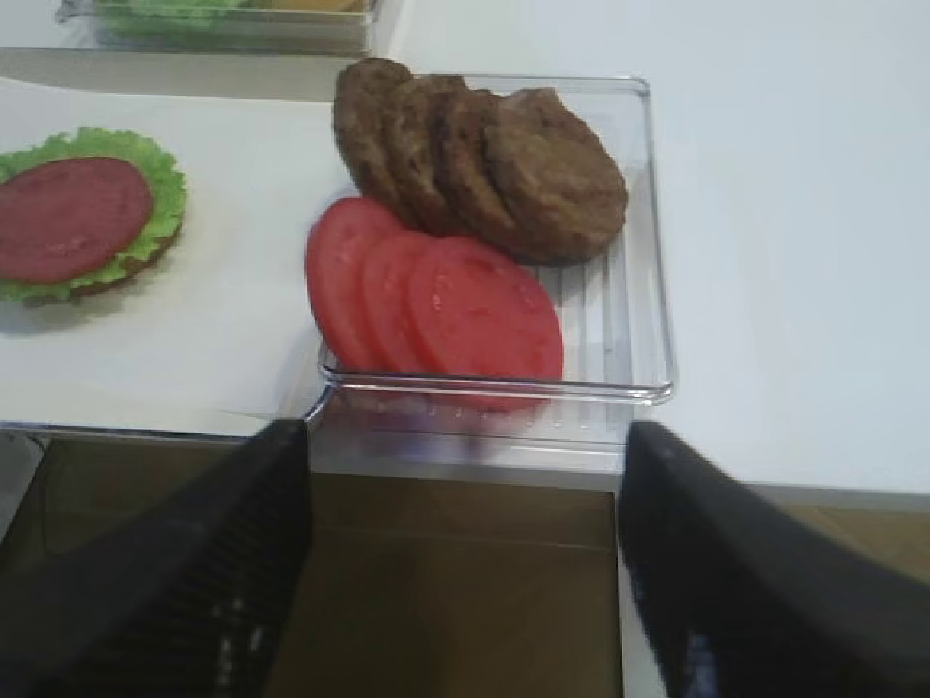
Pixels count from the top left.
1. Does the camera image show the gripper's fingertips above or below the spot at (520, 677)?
above
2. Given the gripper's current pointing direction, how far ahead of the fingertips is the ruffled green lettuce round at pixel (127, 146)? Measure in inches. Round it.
11
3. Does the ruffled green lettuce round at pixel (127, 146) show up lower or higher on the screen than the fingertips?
higher
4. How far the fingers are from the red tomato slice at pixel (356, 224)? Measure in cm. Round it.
18
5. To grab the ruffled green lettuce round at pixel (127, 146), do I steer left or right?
left
